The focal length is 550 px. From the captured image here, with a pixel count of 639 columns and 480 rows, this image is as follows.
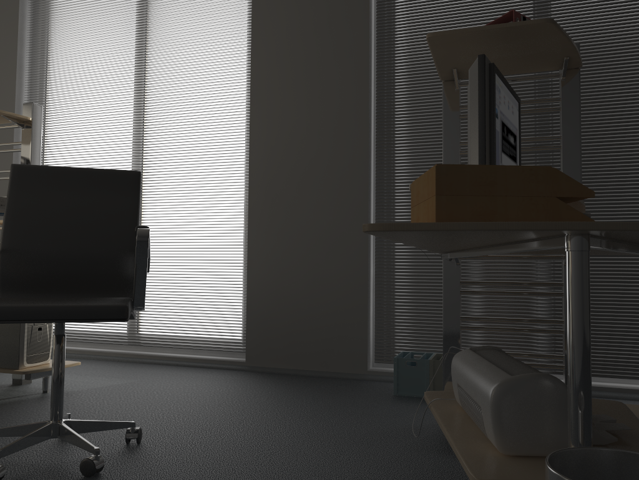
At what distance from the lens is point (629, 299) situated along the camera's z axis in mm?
2931

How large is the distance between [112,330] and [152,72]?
1.86 metres

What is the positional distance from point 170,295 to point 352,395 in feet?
5.21

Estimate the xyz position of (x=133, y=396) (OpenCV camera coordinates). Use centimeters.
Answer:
(-93, 79, 278)

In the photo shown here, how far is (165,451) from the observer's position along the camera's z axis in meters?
1.95

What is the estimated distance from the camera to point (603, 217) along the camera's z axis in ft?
9.81

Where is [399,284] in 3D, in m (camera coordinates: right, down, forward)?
(0.48, 0.26, 3.32)

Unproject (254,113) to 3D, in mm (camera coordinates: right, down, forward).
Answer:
(-426, -825, 3615)

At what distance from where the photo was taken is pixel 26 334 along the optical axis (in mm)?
2751

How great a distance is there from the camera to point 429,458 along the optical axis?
1.91m

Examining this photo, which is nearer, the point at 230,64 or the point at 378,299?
the point at 378,299

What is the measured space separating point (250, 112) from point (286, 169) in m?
0.46

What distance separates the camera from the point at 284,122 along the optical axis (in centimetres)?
354

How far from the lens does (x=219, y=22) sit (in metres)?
3.83

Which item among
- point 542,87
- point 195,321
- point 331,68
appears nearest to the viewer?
point 542,87

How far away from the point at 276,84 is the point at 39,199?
1858 millimetres

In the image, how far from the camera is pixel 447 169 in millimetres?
1051

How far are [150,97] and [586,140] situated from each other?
2.89 m

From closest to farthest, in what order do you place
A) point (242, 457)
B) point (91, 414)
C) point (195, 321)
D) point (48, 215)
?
point (242, 457)
point (48, 215)
point (91, 414)
point (195, 321)

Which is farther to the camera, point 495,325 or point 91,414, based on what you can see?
point 495,325

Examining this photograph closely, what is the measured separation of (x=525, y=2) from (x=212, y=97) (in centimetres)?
207

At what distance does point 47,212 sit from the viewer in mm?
2117

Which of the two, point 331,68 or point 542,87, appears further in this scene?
point 331,68
